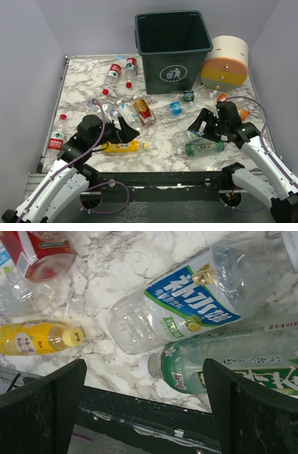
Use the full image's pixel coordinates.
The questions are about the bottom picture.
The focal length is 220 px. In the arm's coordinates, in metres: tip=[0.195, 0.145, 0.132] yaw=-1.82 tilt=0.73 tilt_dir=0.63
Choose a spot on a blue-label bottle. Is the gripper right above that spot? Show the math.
Blue-label bottle: at (209, 300)
Spot straight below the gripper: (180, 335)
Error right in the picture ≈ 0.023 m
Error up in the picture ≈ 0.035 m
Picture right, in the arm's axes = (cos(yaw), sin(yaw)) = (cos(-1.82), sin(-1.82)) = (-0.247, -0.969)
Picture up, in the arm's axes = (-sin(yaw), cos(yaw)) = (0.969, -0.247)
Move = error right * picture right + error up * picture up = 0.023 * (-0.247, -0.969) + 0.035 * (0.969, -0.247) = (0.028, -0.031) m
Target = tip + move = (0.195, 0.145) + (0.028, -0.031) = (0.223, 0.114) m
Length of the move = sqrt(0.028^2 + (-0.031)^2) = 0.042 m
Lined up (within 0.02 m)? 0.042 >= 0.02, so no
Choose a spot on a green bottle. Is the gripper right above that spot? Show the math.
Green bottle: at (278, 359)
Spot straight below the gripper: (180, 335)
Error right in the picture ≈ 0.077 m
Error up in the picture ≈ -0.003 m
Picture right, in the arm's axes = (cos(yaw), sin(yaw)) = (cos(-1.82), sin(-1.82)) = (-0.247, -0.969)
Picture up, in the arm's axes = (-sin(yaw), cos(yaw)) = (0.969, -0.247)
Move = error right * picture right + error up * picture up = 0.077 * (-0.247, -0.969) + (-0.003) * (0.969, -0.247) = (-0.022, -0.074) m
Target = tip + move = (0.195, 0.145) + (-0.022, -0.074) = (0.173, 0.071) m
Length of the move = sqrt((-0.022)^2 + (-0.074)^2) = 0.077 m
Lined up (within 0.02 m)? 0.077 >= 0.02, so no
